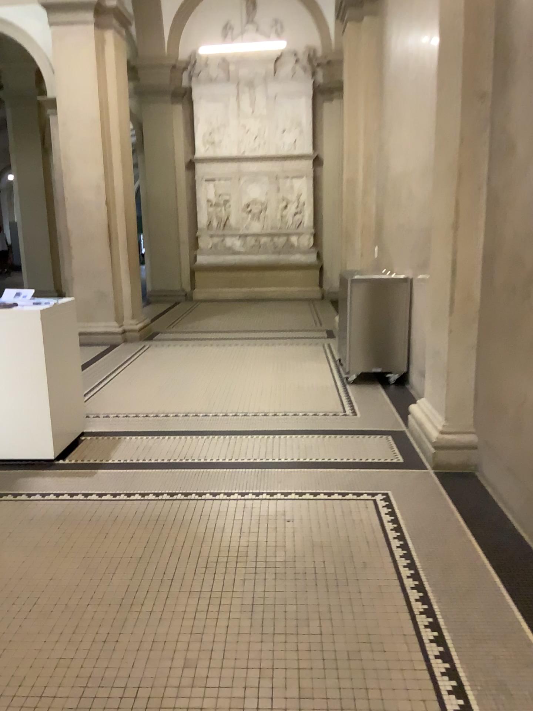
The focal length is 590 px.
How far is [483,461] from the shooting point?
3.51 m

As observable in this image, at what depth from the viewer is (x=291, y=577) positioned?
2498 millimetres

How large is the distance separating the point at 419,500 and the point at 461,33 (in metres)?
2.56

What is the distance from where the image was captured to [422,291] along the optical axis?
456 centimetres

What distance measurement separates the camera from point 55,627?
2207 mm

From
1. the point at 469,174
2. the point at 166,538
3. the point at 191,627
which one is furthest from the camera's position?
the point at 469,174

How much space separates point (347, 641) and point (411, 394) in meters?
2.93

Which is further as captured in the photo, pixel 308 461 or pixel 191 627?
pixel 308 461

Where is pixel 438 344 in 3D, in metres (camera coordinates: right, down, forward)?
(1.09, -0.02, 3.72)

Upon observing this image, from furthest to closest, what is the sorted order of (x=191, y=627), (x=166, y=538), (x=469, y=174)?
(x=469, y=174) → (x=166, y=538) → (x=191, y=627)

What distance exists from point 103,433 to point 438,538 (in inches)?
102

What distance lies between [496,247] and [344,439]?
165 cm

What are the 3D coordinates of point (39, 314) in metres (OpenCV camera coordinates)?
(-1.41, -0.21, 3.68)

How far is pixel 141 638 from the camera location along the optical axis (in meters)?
2.14

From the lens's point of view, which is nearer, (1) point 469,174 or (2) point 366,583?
(2) point 366,583

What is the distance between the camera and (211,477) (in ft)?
11.6

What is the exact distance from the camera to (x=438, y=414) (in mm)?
3688

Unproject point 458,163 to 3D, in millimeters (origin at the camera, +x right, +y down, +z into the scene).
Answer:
(1107, -1055, 3385)

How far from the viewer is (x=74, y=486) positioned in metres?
3.44

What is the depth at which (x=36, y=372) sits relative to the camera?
12.2 feet

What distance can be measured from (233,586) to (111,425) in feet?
7.67

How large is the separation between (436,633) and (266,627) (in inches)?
24.2
